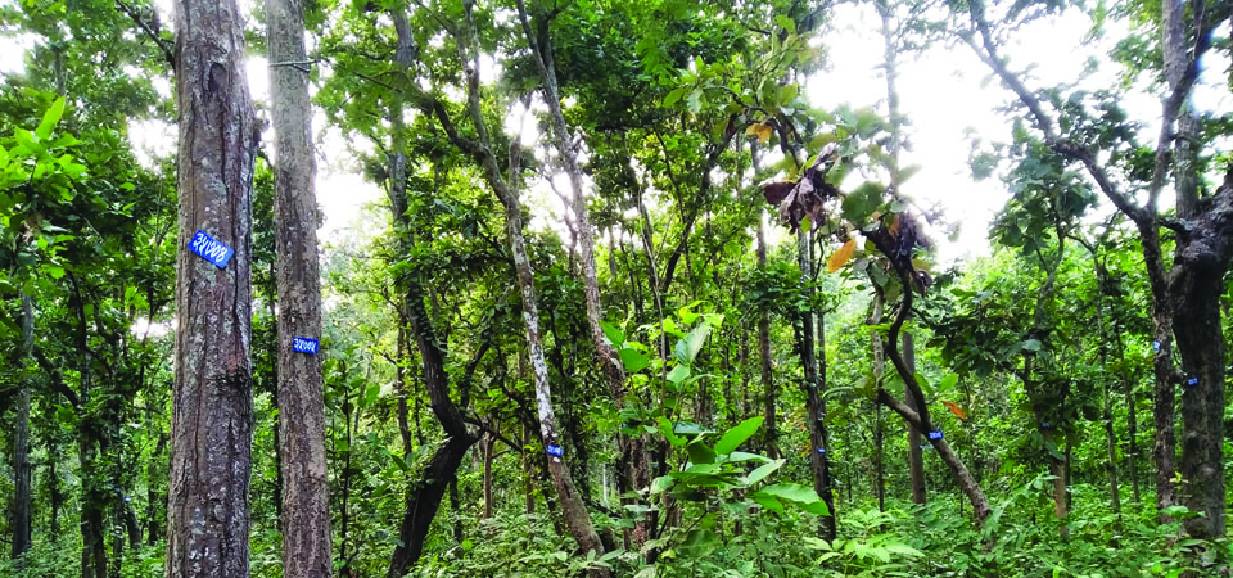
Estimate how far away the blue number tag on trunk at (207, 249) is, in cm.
214.1
